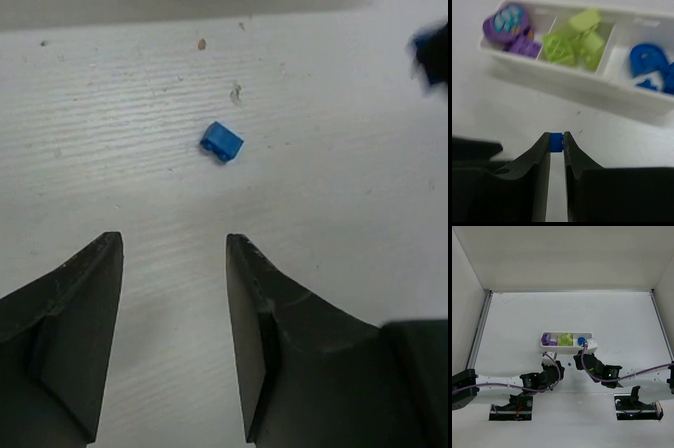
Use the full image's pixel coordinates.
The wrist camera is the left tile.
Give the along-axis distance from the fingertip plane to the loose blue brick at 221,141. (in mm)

64

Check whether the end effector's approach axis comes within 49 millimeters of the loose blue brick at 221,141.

Yes

